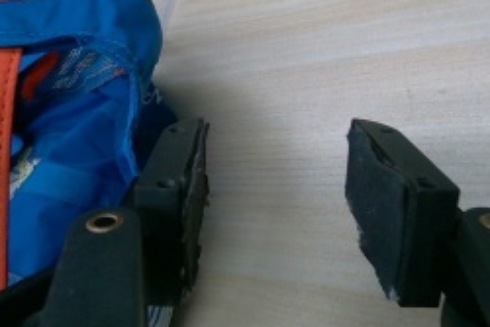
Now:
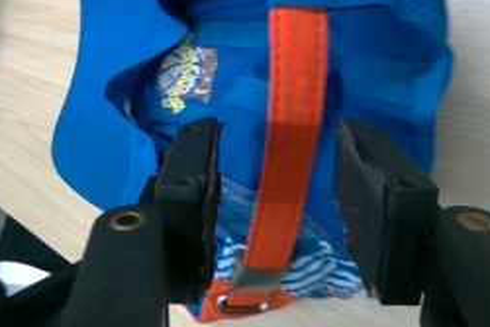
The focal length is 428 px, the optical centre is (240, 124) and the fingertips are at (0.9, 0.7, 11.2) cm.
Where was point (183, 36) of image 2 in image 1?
[19, 150]
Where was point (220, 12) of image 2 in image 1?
[56, 123]
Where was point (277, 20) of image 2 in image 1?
out of view
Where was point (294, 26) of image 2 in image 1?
out of view
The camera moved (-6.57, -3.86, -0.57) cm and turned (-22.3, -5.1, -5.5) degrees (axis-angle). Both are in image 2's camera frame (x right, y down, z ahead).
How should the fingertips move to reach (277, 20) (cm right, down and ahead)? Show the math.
Match in image 1: out of view, so can't triangulate
Estimated depth ≈ 10.6 cm
Right of the camera = (x − centre x) × depth / focal length = (277 − 240) × 10.6 / 428 = 0.9 cm
Down from the camera = (y − centre y) × depth / focal length = (20 − 124) × 10.6 / 428 = -2.6 cm
Offset = (right, down, depth) − fingertips = (0.9, -2.6, 10.6) − (0.9, 0.7, 11.2) = (0.0, -3.3, -0.6) cm
Would closing now pinch that exact spot? no
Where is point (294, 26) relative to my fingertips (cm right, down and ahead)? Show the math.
Match in image 1: out of view, so can't triangulate
Estimated depth ≈ 10.5 cm
Right of the camera = (x − centre x) × depth / focal length = (294 − 240) × 10.5 / 428 = 1.3 cm
Down from the camera = (y − centre y) × depth / focal length = (26 − 124) × 10.5 / 428 = -2.4 cm
Offset = (right, down, depth) − fingertips = (1.3, -2.4, 10.5) − (0.9, 0.7, 11.2) = (0.4, -3.1, -0.7) cm
Would closing now pinch that exact spot? no
